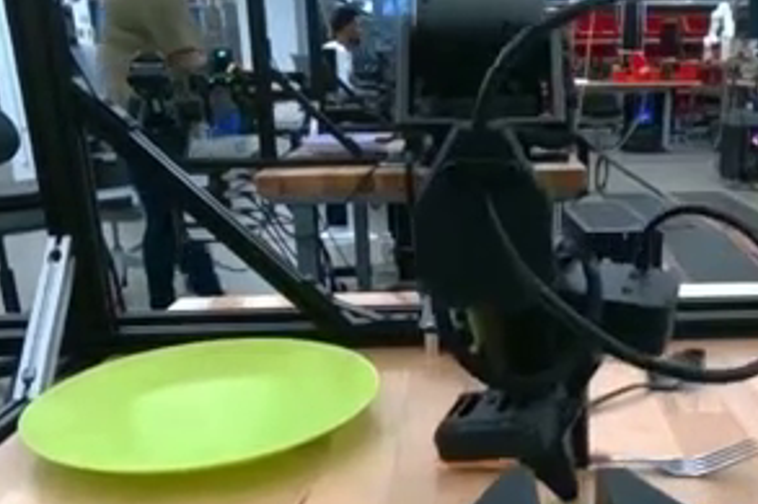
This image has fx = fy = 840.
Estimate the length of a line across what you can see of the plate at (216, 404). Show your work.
Physical size ≈ 24.4 cm
Edges: (19, 432), (377, 381)
Apparent size = √((377 − 19)² + (432 − 381)²) = 362 px
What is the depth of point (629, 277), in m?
0.43
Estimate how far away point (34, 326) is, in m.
0.70
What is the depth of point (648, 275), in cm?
43.7
